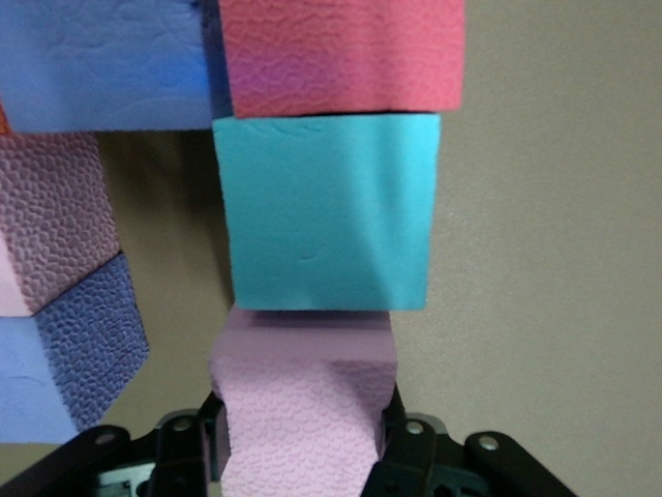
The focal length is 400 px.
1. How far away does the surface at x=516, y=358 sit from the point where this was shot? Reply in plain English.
19.8cm from the camera.
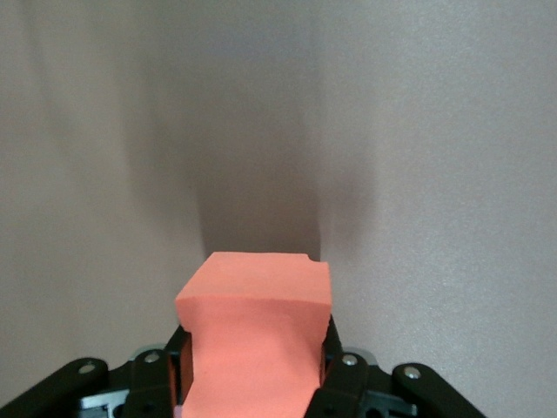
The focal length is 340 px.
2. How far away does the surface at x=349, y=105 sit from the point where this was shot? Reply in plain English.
18.0cm from the camera.
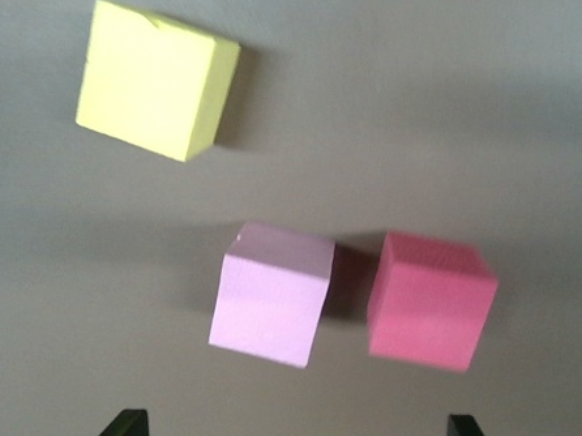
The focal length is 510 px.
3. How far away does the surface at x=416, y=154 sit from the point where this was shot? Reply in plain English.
31.5cm from the camera.
